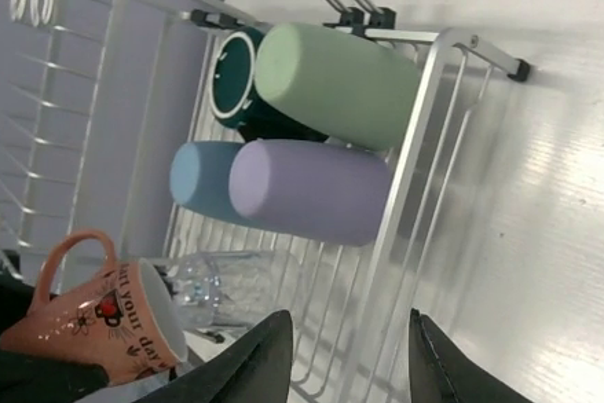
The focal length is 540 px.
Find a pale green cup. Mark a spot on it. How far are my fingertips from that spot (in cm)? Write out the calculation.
Where the fingertips would meet: pixel (347, 325), depth ≈ 14.9 cm
Pale green cup: pixel (339, 83), depth ≈ 35.7 cm
Forward = object depth − fingertip depth = 35.7 − 14.9 = 20.8 cm
Right of the fingertips ≈ -1.3 cm
Down from the fingertips ≈ -13.4 cm
Total distance = √(forward² + right² + down²) = √(20.8² + (-1.3)² + (-13.4)²) = 24.8 cm
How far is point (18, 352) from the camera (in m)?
0.276
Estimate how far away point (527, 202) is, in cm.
39.0
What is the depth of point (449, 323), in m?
0.432
